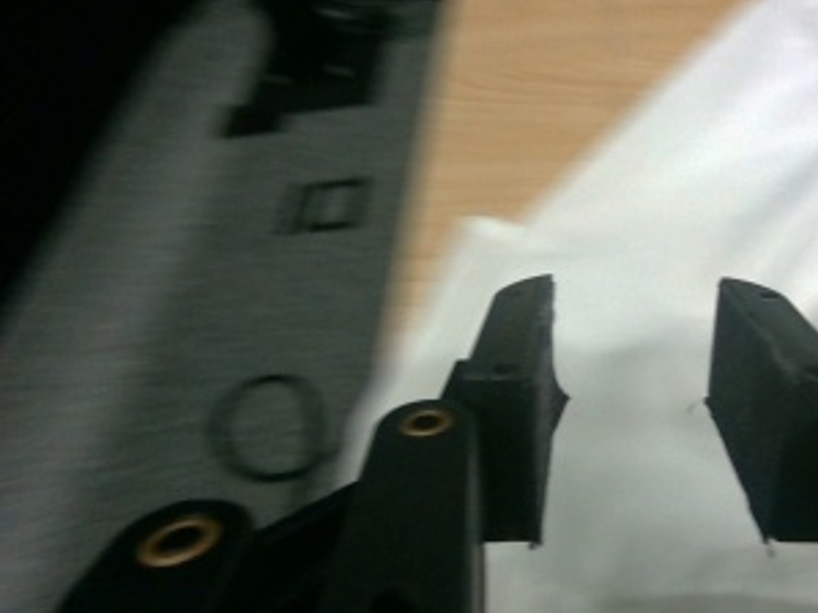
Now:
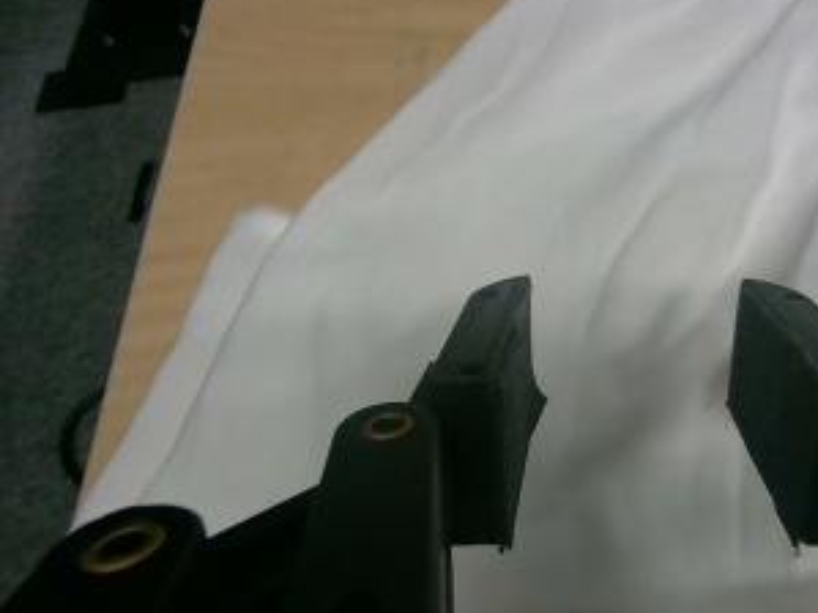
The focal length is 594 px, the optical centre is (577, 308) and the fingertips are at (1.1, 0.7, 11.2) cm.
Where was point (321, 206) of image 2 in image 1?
[544, 219]
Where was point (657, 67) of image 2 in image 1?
[812, 110]
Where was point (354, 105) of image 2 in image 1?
[565, 138]
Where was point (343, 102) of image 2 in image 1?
[555, 135]
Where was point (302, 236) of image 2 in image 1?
[524, 243]
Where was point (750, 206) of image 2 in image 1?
out of view
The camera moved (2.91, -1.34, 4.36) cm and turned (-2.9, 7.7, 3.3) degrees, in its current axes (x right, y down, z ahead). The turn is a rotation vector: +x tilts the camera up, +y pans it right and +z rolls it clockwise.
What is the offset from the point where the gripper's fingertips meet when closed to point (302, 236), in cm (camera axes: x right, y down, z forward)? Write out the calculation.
In image 1: (524, 243)
Lens distortion: small
With the camera's turn undone = (524, 243) rotated by (2.9, -7.7, -3.3) degrees = (437, 216)
Parallax in x = 437 - 302 = 135 px
Pixels from centre = 437 - 577 = -140 px
Depth = (focal length * move right - pixels from centre * move ahead) / parallax = (594 * 2.91 - (-140) * 4.36) / 135 = (1728.54 - (-610.4)) / 135 = 2338.94 / 135 = 17.3 cm
Right of the camera = (x - centre x) * depth / focal length = (302 - 577) * 17.3 / 594 = -8.0 cm
Down from the camera = (y - centre y) * depth / focal length = (236 - 308) * 17.3 / 594 = -2.1 cm
Offset = (right, down, depth) - fingertips = (-8.0, -2.1, 17.3) - (1.1, 0.7, 11.2) = (-9.1, -2.8, 6.1) cm
If I closed now, would that point be between the fingertips? no
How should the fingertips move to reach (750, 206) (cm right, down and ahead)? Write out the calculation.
In image 1: out of view, so can't triangulate
Depth: about 18.2 cm
Right of the camera = (x - centre x) * depth / focal length = (750 - 577) * 18.2 / 594 = 5.3 cm
Down from the camera = (y - centre y) * depth / focal length = (206 - 308) * 18.2 / 594 = -3.1 cm
Offset = (right, down, depth) - fingertips = (5.3, -3.1, 18.2) - (1.1, 0.7, 11.2) = (4.2, -3.8, 7.0) cm
If I closed now, would that point be between the fingertips? no
